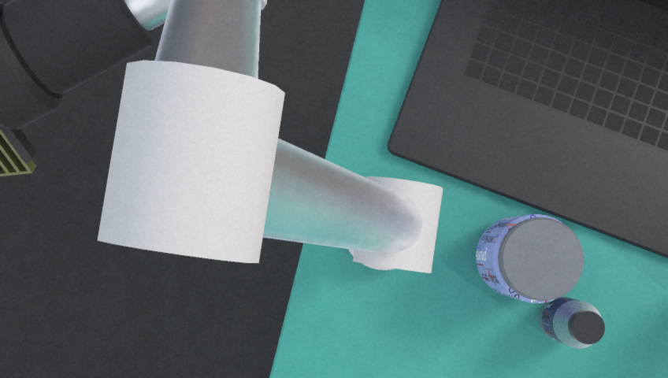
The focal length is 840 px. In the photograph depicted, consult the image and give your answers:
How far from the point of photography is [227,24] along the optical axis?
1.270 ft

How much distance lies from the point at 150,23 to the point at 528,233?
15.22 inches

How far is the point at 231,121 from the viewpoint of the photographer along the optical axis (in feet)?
1.00

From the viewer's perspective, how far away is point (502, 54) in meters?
0.86

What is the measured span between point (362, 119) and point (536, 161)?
0.18m

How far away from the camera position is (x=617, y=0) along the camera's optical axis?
2.828ft

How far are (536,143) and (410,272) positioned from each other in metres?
0.18

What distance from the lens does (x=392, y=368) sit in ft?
2.78

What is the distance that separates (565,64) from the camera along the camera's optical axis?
85.7cm

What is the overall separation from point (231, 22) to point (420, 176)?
494 millimetres

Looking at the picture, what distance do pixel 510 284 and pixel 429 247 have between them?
5.14 inches

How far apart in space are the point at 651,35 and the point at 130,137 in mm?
695

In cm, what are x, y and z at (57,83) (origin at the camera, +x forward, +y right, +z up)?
(53.1, -17.4, 6.6)

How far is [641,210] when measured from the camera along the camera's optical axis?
2.784ft

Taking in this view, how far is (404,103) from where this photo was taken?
85.4 centimetres

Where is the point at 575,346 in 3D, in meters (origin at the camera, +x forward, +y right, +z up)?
(0.785, 0.225, -0.147)

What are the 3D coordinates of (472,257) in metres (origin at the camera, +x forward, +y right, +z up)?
(0.856, 0.141, -0.070)

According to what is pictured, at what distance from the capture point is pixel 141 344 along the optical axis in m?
1.61
